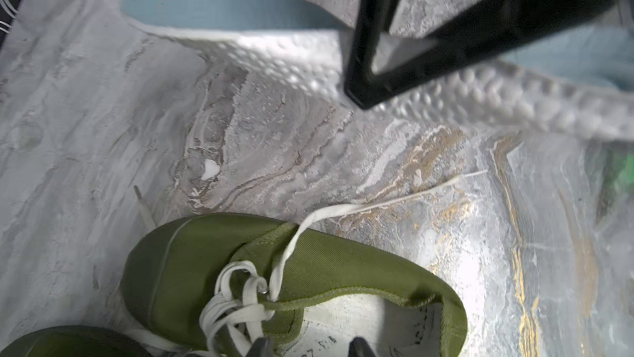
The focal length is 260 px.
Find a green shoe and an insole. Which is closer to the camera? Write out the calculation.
Green shoe: at (342, 290), depth ≈ 17.7 cm
Insole: at (327, 339), depth ≈ 20.3 cm
Depths: 17.7 < 20.3
Closer to the camera: green shoe
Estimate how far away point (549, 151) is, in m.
0.236
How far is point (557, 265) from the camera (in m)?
0.216
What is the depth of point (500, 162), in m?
0.237
